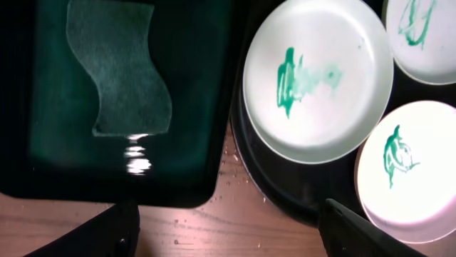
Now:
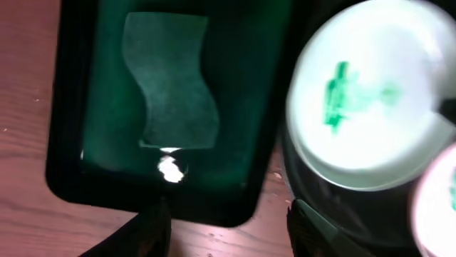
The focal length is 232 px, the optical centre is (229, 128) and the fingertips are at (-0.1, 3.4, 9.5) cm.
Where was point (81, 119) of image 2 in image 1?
[26, 113]
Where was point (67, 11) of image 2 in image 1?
out of view
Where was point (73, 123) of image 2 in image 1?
[17, 117]
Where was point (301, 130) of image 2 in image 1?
[257, 113]
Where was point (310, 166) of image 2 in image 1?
[268, 146]
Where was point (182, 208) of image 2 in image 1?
[143, 195]
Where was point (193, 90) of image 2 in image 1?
[144, 77]
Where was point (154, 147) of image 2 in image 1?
[108, 135]
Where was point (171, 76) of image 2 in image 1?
[120, 63]
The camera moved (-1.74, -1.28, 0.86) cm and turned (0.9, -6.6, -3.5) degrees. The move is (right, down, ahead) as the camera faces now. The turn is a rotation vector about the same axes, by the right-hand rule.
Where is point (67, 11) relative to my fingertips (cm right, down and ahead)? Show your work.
Match in image 1: out of view, so can't triangulate
Depth: about 19.2 cm
Right of the camera: about -13.6 cm
Down from the camera: about -9.8 cm
Offset = (right, down, depth) - fingertips = (-13.6, -9.8, 19.2) - (-0.1, 3.4, 9.5) = (-13.5, -13.2, 9.7) cm
Between the fingers? no
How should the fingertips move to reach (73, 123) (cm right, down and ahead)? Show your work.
Match in image 1: (17, 117)
Lens distortion: small
Corrected for the turn = (17, 117) rotated by (-0.9, 6.6, 3.5) degrees = (63, 110)
Parallax in y = 110 - 123 = -13 px
Pixels from centre = 110 - 128 = -18 px
Depth = (focal length * move down - pixels from centre * move ahead) / parallax = (232 * (-1.28) - (-18) * 0.86) / (-13) = (-296.96 - (-15.48)) / (-13) = -281.48 / (-13) = 21.7 cm
Right of the camera = (x - centre x) * depth / focal length = (73 - 229) * 21.7 / 232 = -14.6 cm
Down from the camera = (y - centre y) * depth / focal length = (123 - 128) * 21.7 / 232 = -0.5 cm
Offset = (right, down, depth) - fingertips = (-14.6, -0.5, 21.7) - (-0.1, 3.4, 9.5) = (-14.5, -3.9, 12.2) cm
Between the fingers? no
